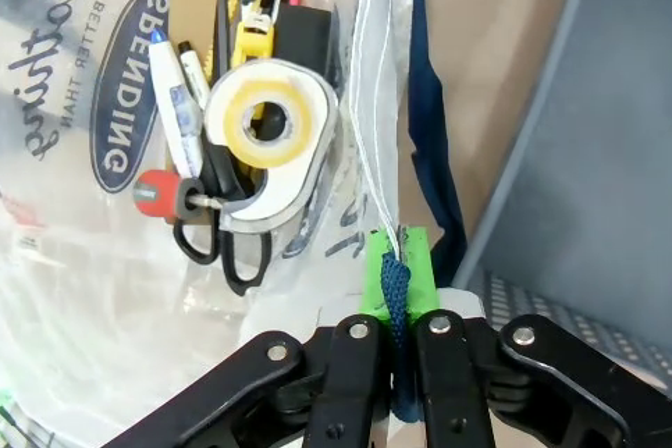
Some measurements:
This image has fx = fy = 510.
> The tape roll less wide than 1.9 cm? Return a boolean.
False
